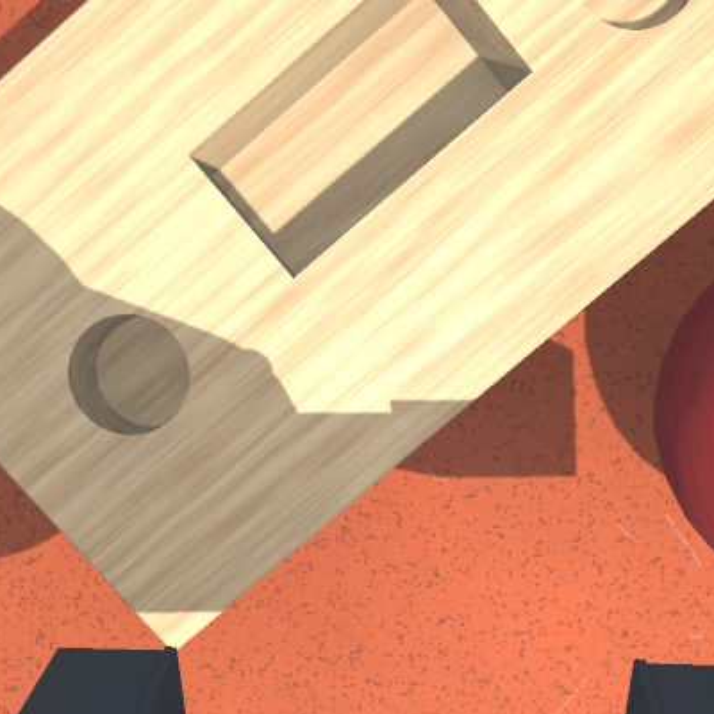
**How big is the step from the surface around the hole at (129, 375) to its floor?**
0.014m.

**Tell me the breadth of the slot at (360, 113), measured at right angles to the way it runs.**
0.027m.

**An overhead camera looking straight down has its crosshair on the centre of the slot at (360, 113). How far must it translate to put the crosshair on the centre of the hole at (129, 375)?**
0.059m.

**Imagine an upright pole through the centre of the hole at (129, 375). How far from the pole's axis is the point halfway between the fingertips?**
0.062m.

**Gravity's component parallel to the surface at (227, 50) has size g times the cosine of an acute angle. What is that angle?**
90°.

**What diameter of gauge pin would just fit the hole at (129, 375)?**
0.021m.

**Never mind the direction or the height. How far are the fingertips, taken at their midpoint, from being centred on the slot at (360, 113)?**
0.084m.

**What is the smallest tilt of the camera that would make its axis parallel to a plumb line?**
3°.

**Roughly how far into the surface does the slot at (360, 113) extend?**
0.019m.

